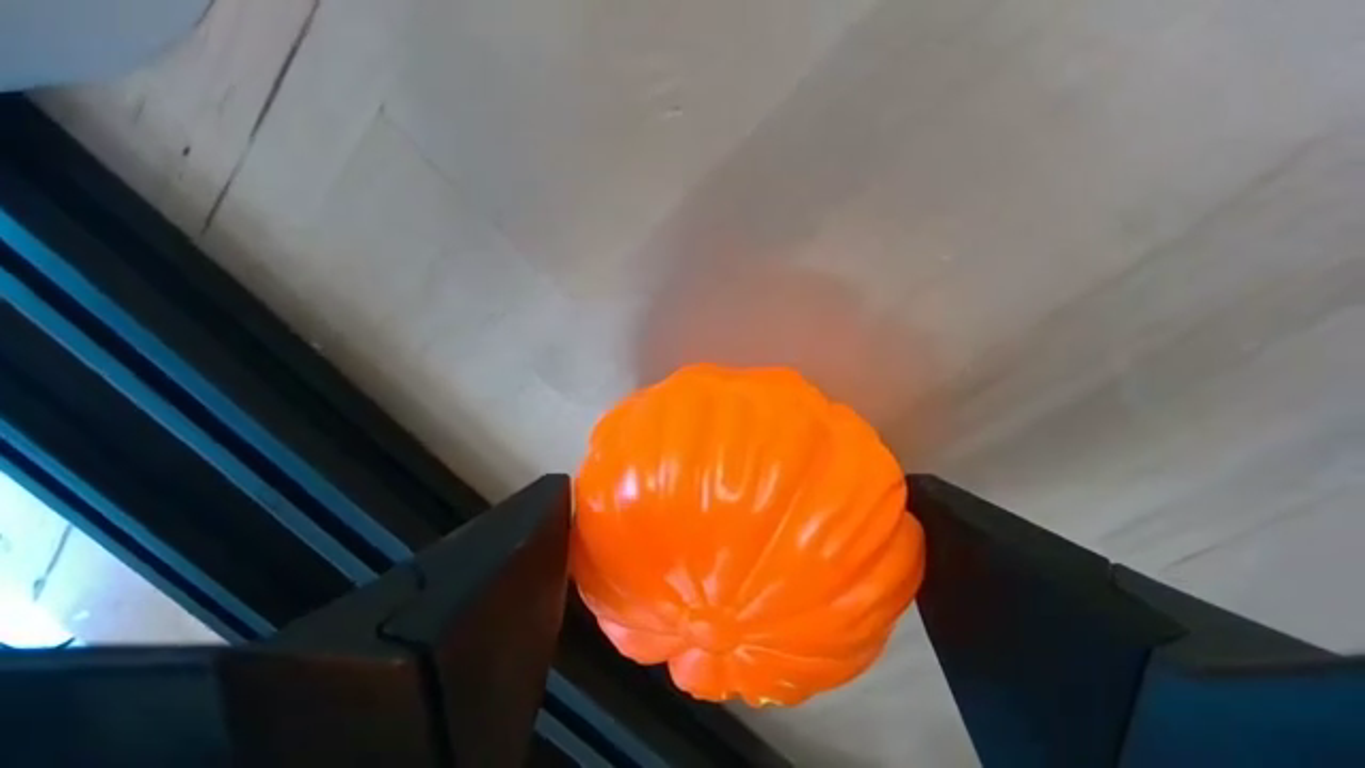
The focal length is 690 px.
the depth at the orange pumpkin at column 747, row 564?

Approx. 83 millimeters

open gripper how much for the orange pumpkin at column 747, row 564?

Approx. 45 millimeters

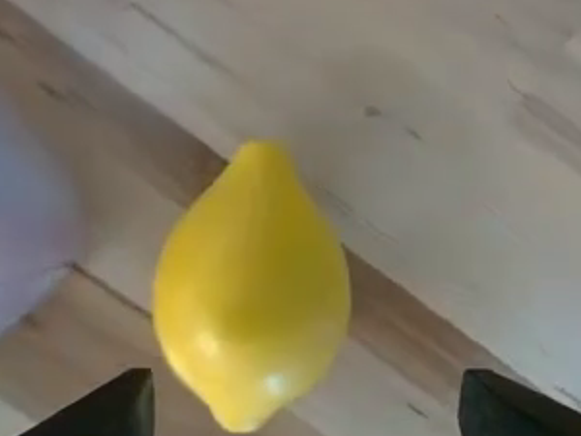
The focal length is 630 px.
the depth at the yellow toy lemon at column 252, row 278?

Approx. 123 millimeters

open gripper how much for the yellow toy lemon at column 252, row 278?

Approx. 44 millimeters

